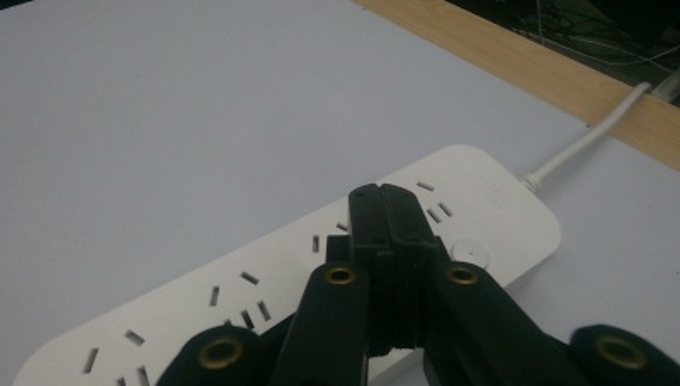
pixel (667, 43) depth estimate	151.0 cm.
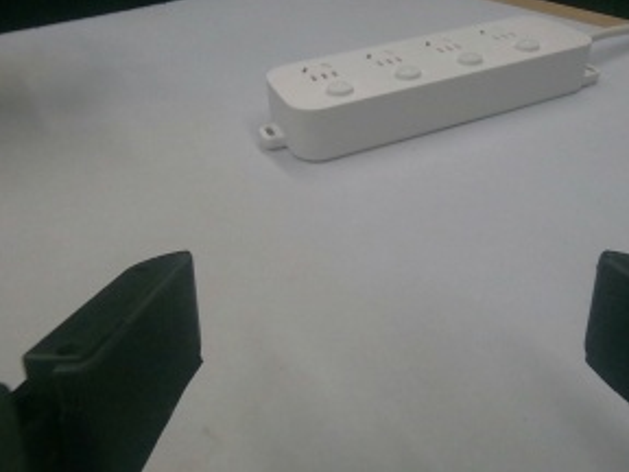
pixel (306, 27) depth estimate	44.0 cm.
